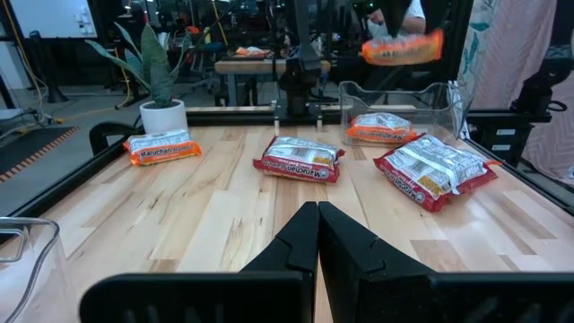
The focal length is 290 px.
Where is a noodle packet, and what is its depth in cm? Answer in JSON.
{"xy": [298, 158], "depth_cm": 50.1}
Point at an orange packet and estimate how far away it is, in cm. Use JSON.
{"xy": [154, 148], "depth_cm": 55.1}
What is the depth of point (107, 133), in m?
0.643
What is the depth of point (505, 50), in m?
3.072
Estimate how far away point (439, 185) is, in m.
0.416
